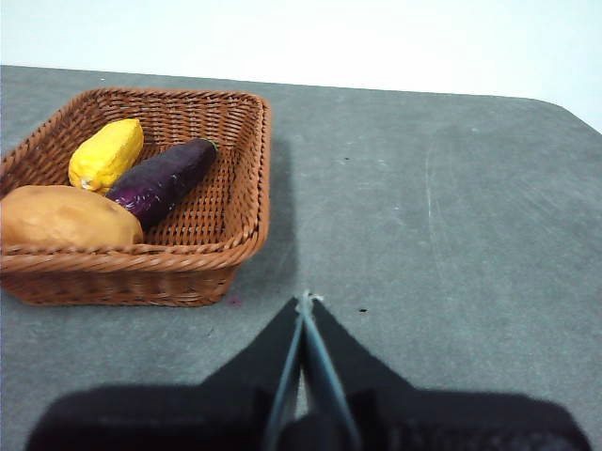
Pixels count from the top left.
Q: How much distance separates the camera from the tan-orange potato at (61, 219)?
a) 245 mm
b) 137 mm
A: a
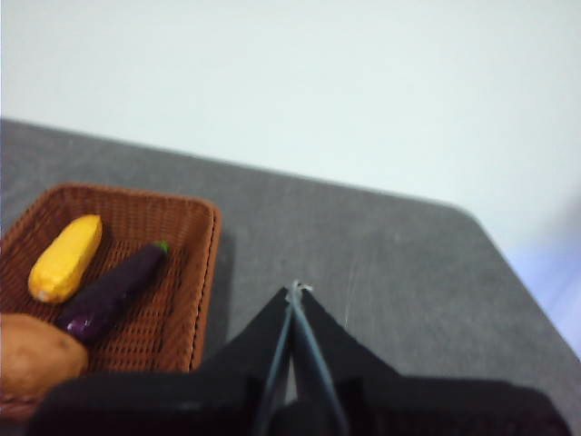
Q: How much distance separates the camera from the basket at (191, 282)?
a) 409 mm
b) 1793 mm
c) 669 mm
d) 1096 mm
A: a
